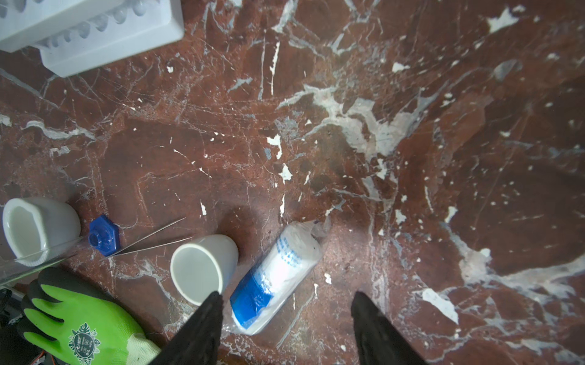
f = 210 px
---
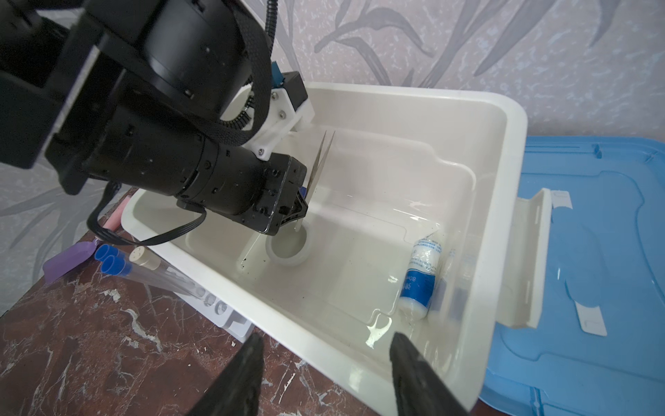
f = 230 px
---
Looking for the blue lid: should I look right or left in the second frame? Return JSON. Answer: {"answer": "left"}
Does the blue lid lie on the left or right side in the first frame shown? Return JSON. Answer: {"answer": "left"}
